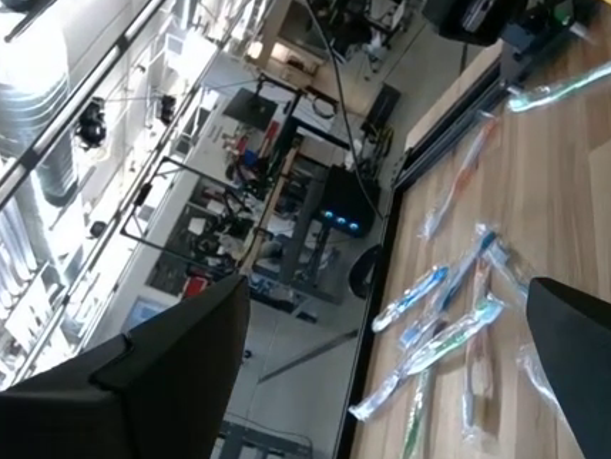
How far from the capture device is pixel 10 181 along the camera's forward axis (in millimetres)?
2716

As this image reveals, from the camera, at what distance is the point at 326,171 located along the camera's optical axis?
3801 millimetres

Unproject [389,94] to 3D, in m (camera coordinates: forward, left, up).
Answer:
(4.479, -0.834, 1.329)

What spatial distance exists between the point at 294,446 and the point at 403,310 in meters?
2.819

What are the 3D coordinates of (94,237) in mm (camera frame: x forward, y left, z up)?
(4311, 1873, -69)

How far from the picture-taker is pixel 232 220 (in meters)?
3.965

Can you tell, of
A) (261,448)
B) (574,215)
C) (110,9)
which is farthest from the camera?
(110,9)

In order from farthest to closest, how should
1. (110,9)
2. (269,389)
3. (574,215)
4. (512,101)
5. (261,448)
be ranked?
(269,389) → (110,9) → (261,448) → (512,101) → (574,215)

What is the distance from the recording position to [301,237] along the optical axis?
3604mm

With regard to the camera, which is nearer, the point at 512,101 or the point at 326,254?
the point at 512,101

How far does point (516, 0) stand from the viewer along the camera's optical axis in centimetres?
23.5

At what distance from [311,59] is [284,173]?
1784 millimetres

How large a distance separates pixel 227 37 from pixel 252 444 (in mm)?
3875

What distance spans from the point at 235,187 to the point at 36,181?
1.387m

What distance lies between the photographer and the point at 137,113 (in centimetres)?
440.4

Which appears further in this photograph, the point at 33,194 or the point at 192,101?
the point at 192,101

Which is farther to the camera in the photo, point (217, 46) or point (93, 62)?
point (217, 46)

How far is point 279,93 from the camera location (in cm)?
413.2

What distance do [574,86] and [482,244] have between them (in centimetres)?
20.0

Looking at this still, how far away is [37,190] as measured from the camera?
3391mm

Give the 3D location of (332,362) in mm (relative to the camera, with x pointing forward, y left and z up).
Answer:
(3201, -194, -922)

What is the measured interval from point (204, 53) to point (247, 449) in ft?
12.208

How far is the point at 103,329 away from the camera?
4.205 m
